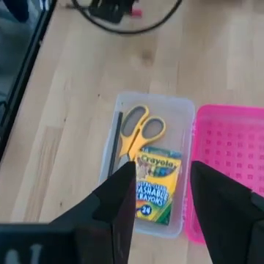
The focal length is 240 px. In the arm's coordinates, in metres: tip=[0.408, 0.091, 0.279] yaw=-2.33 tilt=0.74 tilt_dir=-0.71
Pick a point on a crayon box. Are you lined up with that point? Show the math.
Crayon box: at (155, 186)
Where the gripper would land if lowered straight down: (156, 208)
Gap right in the image: about 0.000 m
Gap up in the image: about 0.032 m
Image right, in the arm's axes = (cos(yaw), sin(yaw)) = (cos(-2.33), sin(-2.33)) = (-0.688, -0.725)
Image up, in the arm's axes = (-sin(yaw), cos(yaw)) = (0.725, -0.688)
Move = gap right * image right + gap up * image up = 0.000 * (-0.688, -0.725) + 0.032 * (0.725, -0.688) = (0.023, -0.022) m
New position = tip + move = (0.408, 0.091) + (0.023, -0.022) = (0.431, 0.069) m
Length of the move = sqrt(0.023^2 + (-0.022)^2) = 0.032 m
Lined up (within 0.02 m)? 0.032 >= 0.02, so no
